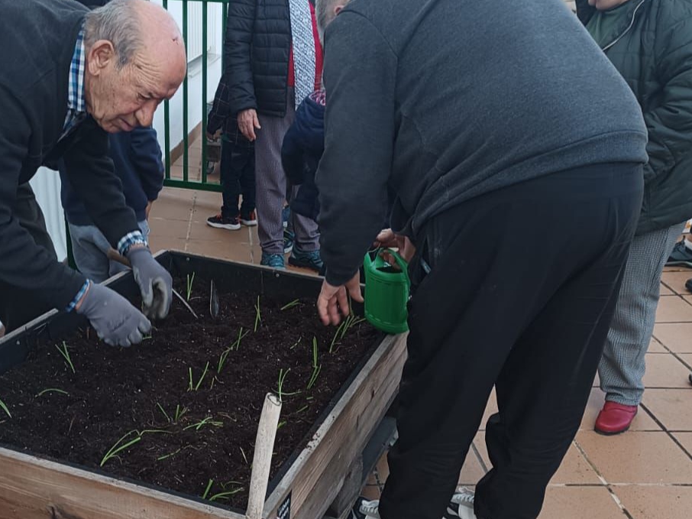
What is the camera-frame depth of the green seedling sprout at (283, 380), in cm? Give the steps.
Edges: (281, 369), (293, 397)
True span parallel to the image plane ≈ 8.8 cm
Span in the image = √((293 - 281)² + (397 - 369)²) = 30 px
Focal length ≈ 700 px
Distance = focal length · true span / span in the image = 700 · 8.8 / 30 = 205.3 cm
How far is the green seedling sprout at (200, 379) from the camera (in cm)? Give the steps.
Edges: (209, 364), (189, 389)
True span parallel to the image plane ≈ 9.5 cm
Span in the image = √((209 - 189)² + (389 - 364)²) = 32 px
Distance = focal length · true span / span in the image = 700 · 9.5 / 32 = 207.8 cm
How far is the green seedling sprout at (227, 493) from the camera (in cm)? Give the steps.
Edges: (208, 496), (243, 491)
True span parallel to the image plane ≈ 7.9 cm
Span in the image = √((243 - 208)² + (496 - 491)²) = 35 px
Distance = focal length · true span / span in the image = 700 · 7.9 / 35 = 158.0 cm
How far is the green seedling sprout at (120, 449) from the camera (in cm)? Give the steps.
Edges: (99, 463), (142, 432)
True span parallel to the image plane ≈ 12.9 cm
Span in the image = √((142 - 99)² + (463 - 432)²) = 53 px
Distance = focal length · true span / span in the image = 700 · 12.9 / 53 = 170.4 cm
